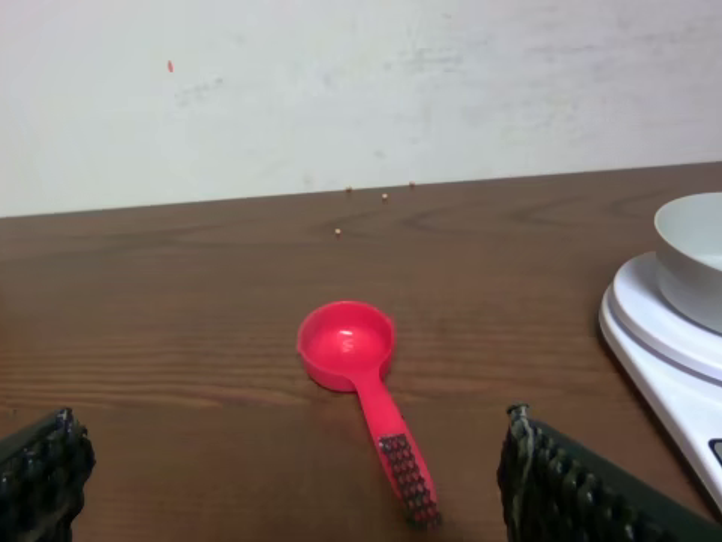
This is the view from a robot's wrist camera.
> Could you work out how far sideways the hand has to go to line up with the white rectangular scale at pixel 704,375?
Right by 0.224 meters
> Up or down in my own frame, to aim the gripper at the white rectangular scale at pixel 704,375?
Down
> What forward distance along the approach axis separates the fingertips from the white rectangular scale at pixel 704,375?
About 0.144 meters
